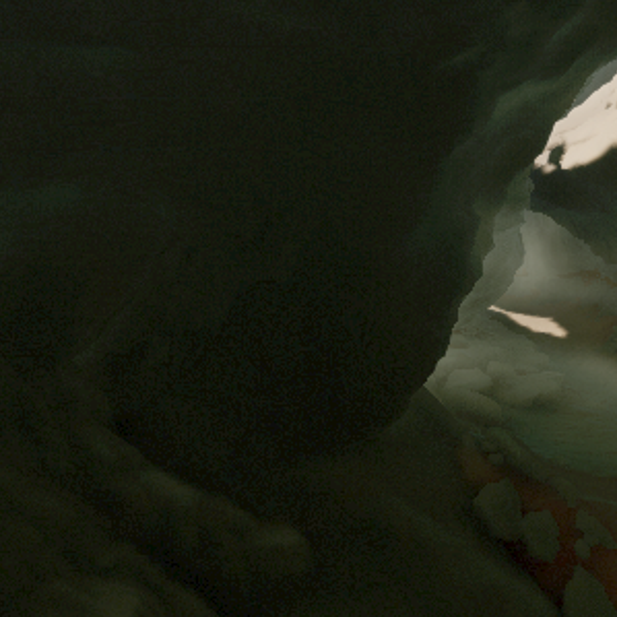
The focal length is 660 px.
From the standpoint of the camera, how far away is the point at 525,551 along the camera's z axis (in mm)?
12417

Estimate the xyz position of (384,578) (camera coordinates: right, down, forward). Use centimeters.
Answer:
(127, 441, 1117)

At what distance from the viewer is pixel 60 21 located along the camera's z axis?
1482 cm

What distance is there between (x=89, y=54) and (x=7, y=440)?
344 inches

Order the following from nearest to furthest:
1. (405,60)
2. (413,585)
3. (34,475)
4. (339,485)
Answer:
(34,475), (413,585), (339,485), (405,60)

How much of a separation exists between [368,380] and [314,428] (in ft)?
4.48

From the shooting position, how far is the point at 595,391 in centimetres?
2596

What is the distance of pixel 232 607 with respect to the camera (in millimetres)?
10135

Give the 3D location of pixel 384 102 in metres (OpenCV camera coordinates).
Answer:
(1.53, -4.13, 12.85)

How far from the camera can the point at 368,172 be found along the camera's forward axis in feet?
39.9

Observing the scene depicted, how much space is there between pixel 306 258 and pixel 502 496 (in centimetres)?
605

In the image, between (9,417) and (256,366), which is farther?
(256,366)

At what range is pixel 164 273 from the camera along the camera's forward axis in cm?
1210

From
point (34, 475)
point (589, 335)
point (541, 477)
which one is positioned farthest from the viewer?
point (589, 335)

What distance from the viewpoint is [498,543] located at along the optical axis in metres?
12.5

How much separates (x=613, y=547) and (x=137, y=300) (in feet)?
33.6

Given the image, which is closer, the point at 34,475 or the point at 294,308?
the point at 34,475

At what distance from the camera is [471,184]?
16.1 metres

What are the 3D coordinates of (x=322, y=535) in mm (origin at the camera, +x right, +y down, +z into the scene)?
(260, 3797, 11454)

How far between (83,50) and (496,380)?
17.1 metres

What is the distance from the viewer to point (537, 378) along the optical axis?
77.4 ft

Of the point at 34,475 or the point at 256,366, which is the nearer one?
the point at 34,475

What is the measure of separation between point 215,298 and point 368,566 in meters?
5.35
